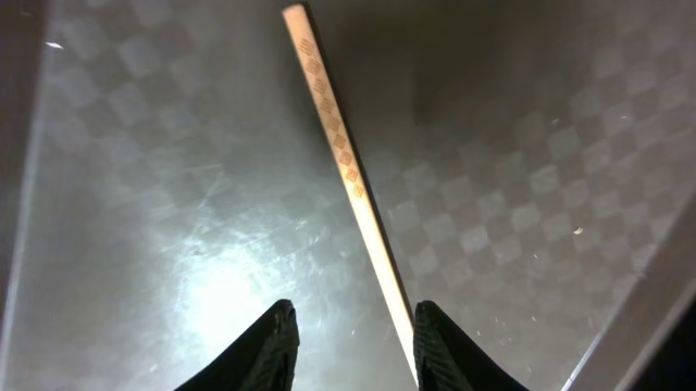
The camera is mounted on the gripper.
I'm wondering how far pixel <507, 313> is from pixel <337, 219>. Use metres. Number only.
0.098
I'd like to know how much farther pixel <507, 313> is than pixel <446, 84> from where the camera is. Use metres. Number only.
0.036
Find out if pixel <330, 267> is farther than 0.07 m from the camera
yes
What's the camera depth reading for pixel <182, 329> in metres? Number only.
0.160
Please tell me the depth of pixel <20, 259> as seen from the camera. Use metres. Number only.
0.142
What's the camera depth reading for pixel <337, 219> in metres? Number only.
0.150
